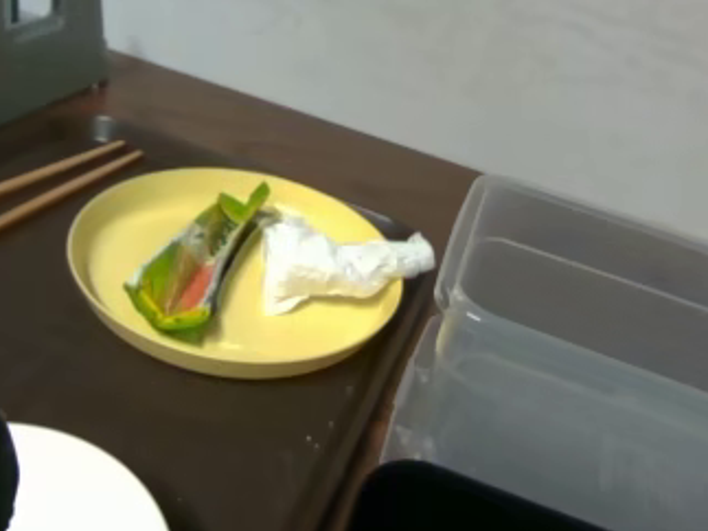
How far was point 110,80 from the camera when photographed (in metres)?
0.611

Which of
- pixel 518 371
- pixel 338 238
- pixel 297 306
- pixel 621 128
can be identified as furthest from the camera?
pixel 621 128

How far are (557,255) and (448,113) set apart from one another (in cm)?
27.4

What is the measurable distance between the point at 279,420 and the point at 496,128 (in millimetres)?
361

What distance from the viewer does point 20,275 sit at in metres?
0.372

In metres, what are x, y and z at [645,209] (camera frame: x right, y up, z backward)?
(0.245, 0.047, -0.593)

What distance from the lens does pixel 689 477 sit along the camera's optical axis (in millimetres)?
262

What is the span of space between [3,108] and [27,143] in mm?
41

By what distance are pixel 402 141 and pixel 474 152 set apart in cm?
6.5

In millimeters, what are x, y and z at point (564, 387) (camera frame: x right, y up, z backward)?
(75, -43, -256)

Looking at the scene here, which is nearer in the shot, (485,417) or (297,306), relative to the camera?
(485,417)

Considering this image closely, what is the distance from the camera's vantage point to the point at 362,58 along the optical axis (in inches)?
23.79

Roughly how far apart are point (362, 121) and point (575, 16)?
0.199m

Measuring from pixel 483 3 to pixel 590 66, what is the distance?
99 mm

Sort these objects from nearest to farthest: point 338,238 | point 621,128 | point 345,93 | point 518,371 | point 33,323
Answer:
point 518,371 → point 33,323 → point 338,238 → point 621,128 → point 345,93

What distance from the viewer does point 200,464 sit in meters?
0.302

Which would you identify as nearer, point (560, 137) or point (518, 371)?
point (518, 371)

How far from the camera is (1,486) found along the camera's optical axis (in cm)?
9.5

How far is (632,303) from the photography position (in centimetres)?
36.2

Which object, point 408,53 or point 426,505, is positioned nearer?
point 426,505

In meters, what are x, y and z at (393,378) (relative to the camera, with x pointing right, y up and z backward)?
(0.020, -0.057, -0.369)

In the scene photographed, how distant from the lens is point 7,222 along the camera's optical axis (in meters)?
0.401

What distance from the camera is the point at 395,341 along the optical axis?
38.8cm
